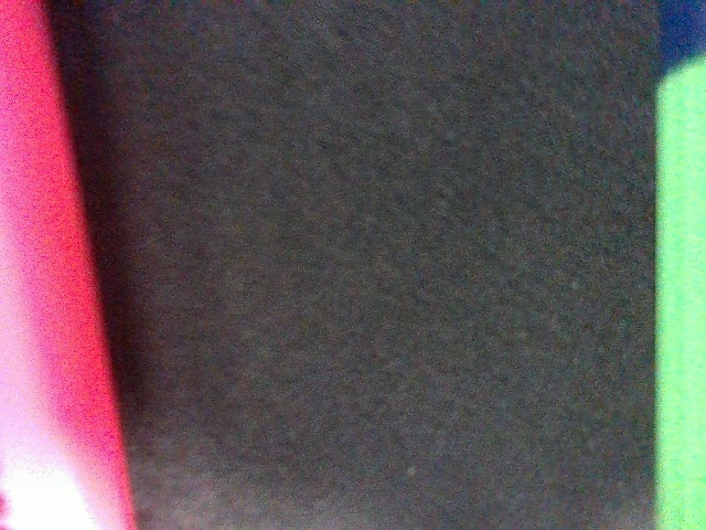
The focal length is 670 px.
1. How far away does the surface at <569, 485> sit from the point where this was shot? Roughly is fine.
8 cm
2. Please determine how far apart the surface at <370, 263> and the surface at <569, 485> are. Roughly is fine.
3 cm
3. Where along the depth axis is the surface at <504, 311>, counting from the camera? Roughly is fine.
8 cm
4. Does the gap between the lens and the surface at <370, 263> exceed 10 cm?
No
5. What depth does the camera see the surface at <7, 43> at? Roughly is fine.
7 cm
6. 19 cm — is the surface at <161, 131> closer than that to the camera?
Yes
